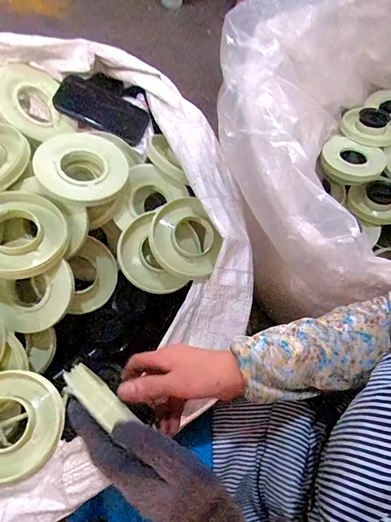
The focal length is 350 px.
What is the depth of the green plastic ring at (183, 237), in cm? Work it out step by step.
Edge pixels: (188, 197), (188, 280)
Physical size ≈ 13.3 cm
Apparent size = 280 − 197 = 83 px
Distance = focal length × physical size / apparent size = 350 × 13.3 / 83 = 56.1 cm
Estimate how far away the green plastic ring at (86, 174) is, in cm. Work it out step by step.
Edge pixels: (32, 169), (129, 169)
Physical size ≈ 14.7 cm
Apparent size = 129 − 32 = 97 px
Distance = focal length × physical size / apparent size = 350 × 14.7 / 97 = 53.0 cm
